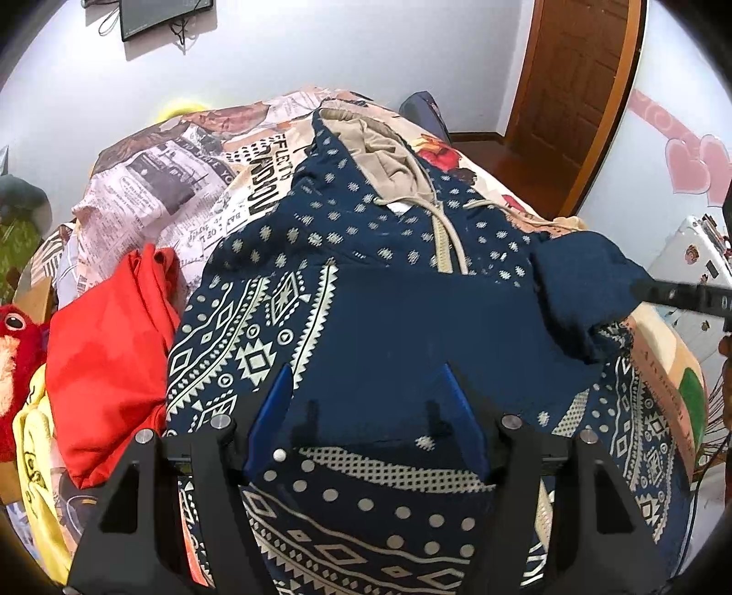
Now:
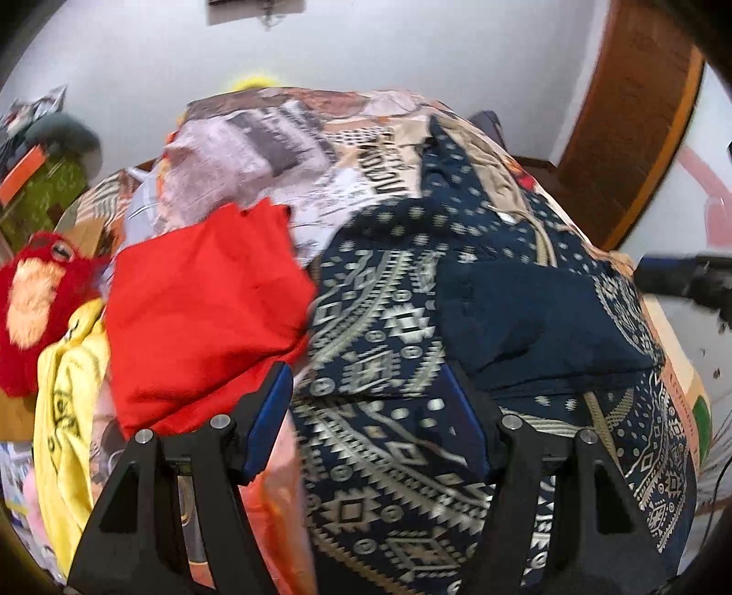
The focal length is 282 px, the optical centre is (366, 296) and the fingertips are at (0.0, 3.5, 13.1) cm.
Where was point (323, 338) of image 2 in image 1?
[174, 389]
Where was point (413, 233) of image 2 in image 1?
[274, 255]
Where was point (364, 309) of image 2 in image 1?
[219, 351]
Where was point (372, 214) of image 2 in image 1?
[226, 245]
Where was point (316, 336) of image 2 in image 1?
[170, 387]
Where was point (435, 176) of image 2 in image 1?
[303, 182]
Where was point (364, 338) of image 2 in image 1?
[215, 383]
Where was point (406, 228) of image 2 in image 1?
[260, 252]
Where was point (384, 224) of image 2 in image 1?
[237, 253]
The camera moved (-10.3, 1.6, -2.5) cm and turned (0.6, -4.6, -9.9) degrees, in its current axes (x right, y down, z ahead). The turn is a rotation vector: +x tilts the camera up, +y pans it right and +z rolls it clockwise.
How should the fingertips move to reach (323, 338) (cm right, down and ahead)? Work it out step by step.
Same point in image 1: (174, 389)
Lens distortion: too large to triangulate
Depth ≈ 19.4 cm
Right of the camera = (x - centre x) · depth / focal length = (323 - 366) · 19.4 / 282 = -3.0 cm
Down from the camera = (y - centre y) · depth / focal length = (338 - 296) · 19.4 / 282 = 2.9 cm
From the fingertips = (right, down, depth) - fingertips = (-3.0, 2.9, 19.4) - (0.0, 3.5, 13.1) = (-3.0, -0.6, 6.3) cm
Would the fingertips close on that exact spot? no
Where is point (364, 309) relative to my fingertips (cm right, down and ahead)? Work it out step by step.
Same point in image 1: (219, 351)
Lens distortion: too large to triangulate
Depth ≈ 22.6 cm
Right of the camera = (x - centre x) · depth / focal length = (364 - 366) · 22.6 / 282 = -0.2 cm
Down from the camera = (y - centre y) · depth / focal length = (309 - 296) · 22.6 / 282 = 1.0 cm
From the fingertips = (right, down, depth) - fingertips = (-0.2, 1.0, 22.6) - (0.0, 3.5, 13.1) = (-0.2, -2.5, 9.5) cm
Would the fingertips close on that exact spot? no
